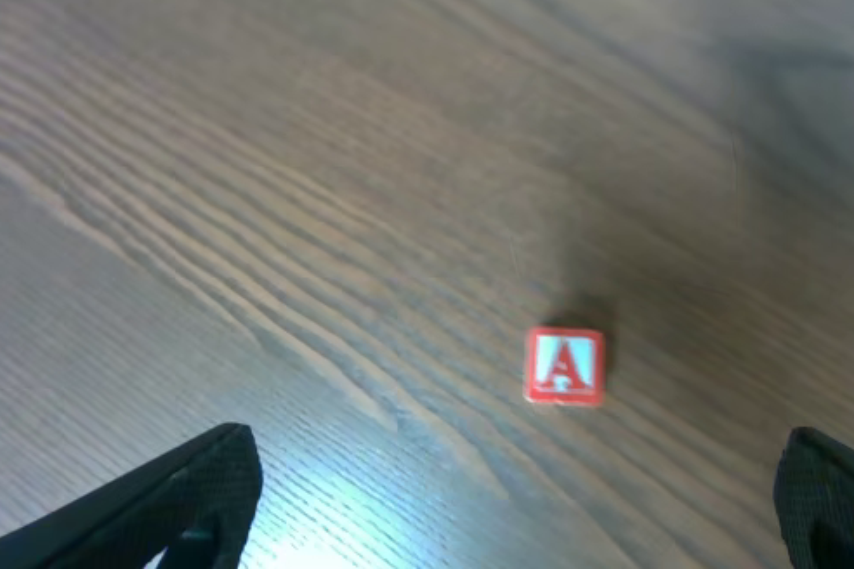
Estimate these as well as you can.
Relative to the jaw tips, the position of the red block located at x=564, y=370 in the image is higher.
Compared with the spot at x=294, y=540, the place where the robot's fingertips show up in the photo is higher.
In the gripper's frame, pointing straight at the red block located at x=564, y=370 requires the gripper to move down.
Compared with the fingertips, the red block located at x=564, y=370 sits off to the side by 0.9in right.
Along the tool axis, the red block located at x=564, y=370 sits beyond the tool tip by 4.5in.
